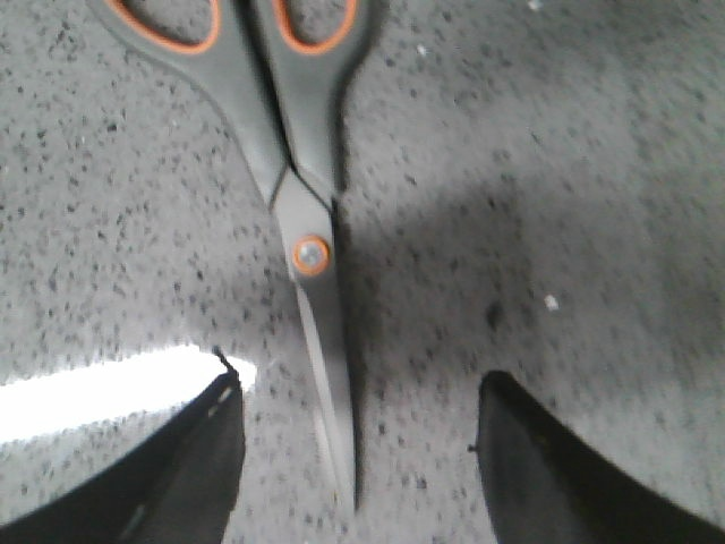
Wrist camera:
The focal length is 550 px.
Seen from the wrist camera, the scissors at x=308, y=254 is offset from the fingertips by 1.7 centimeters to the left.
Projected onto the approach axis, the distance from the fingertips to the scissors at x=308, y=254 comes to 5.4 centimeters.
